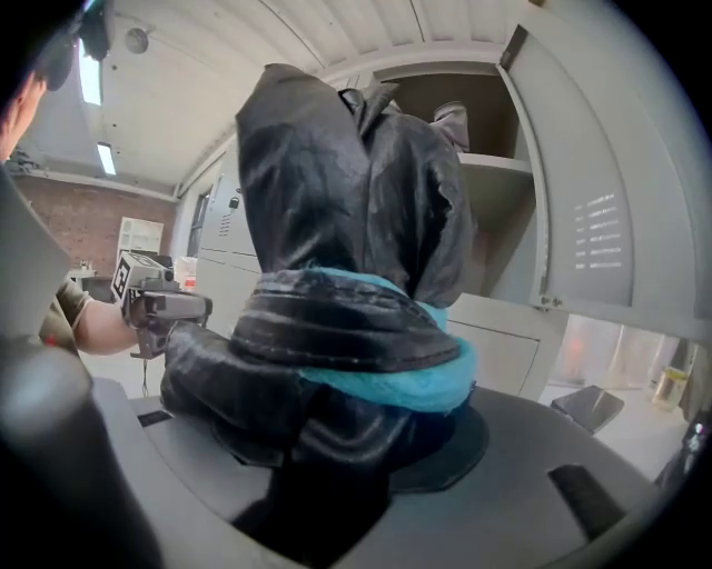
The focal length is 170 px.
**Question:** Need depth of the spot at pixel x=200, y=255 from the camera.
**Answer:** I'd say 471 millimeters.

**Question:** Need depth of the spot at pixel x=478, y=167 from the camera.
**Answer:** I'd say 193 millimeters.

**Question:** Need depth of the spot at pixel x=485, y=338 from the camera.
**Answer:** I'd say 142 millimeters.

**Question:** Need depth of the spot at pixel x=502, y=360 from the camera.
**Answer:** I'd say 132 millimeters.

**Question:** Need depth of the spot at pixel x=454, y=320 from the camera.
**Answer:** I'd say 157 millimeters.

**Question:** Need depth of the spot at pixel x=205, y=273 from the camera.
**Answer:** I'd say 442 millimeters.

